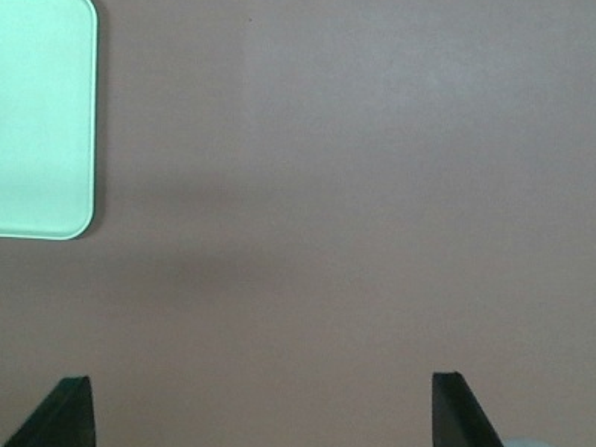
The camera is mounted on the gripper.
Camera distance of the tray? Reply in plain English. 60.2 centimetres from the camera.
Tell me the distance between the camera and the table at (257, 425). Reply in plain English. Somewhere near 66.6 centimetres.
